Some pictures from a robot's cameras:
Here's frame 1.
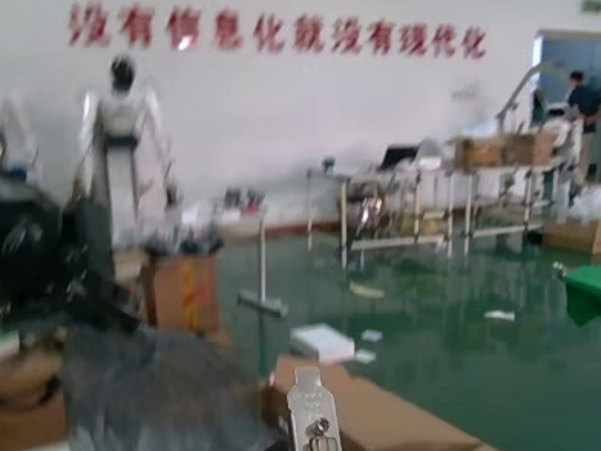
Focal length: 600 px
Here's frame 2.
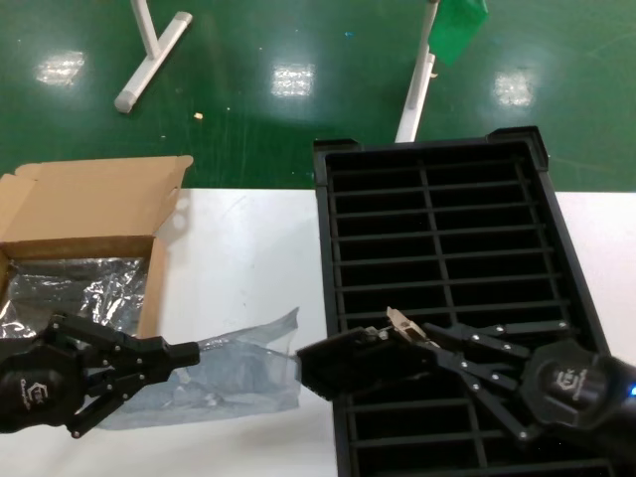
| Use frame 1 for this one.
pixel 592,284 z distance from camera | 1.49 m |
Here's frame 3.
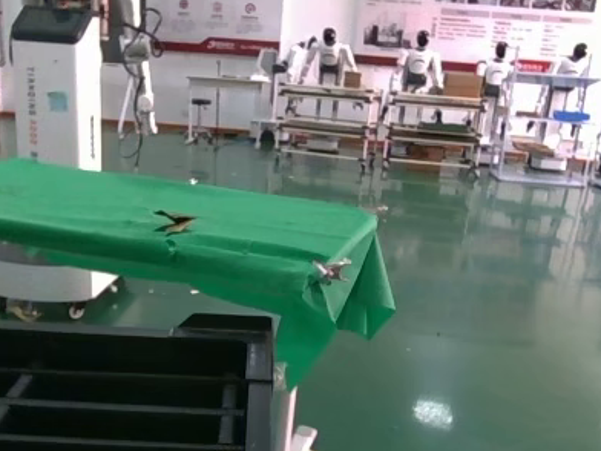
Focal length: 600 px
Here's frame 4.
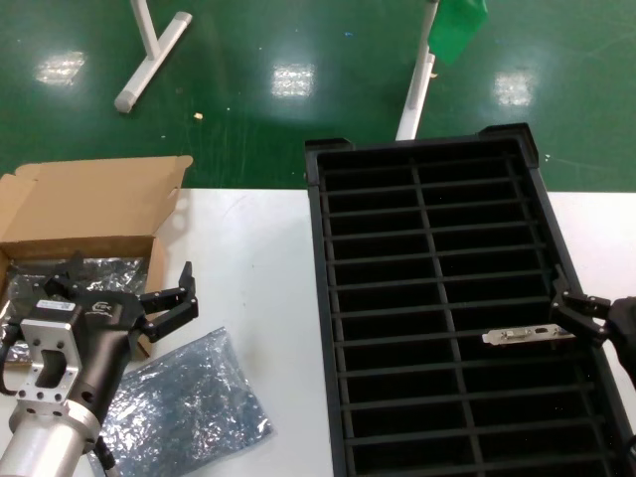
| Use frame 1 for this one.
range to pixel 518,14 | 5.85 m |
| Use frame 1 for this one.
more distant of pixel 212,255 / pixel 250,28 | pixel 250,28 |
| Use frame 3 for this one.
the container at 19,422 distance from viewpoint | 0.38 m |
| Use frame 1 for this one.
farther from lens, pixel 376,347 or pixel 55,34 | pixel 55,34 |
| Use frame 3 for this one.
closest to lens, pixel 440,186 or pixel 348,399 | pixel 348,399 |
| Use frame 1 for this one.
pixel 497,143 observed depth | 4.68 m |
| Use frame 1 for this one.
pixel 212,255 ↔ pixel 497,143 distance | 3.21 m |
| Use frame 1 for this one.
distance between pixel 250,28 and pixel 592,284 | 4.00 m |
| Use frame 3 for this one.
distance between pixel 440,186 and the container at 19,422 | 5.34 m |
